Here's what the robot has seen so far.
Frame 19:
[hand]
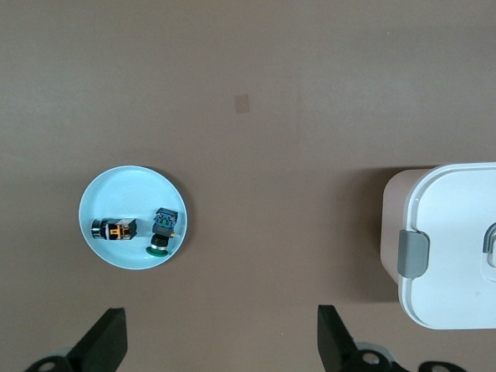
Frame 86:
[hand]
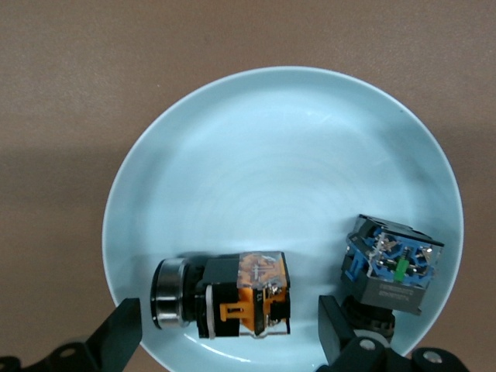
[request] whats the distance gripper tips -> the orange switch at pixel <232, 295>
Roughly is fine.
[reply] 3 cm
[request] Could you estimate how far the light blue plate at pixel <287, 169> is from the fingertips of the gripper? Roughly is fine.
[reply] 8 cm
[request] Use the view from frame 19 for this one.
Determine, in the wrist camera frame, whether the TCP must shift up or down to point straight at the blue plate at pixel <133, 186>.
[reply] up
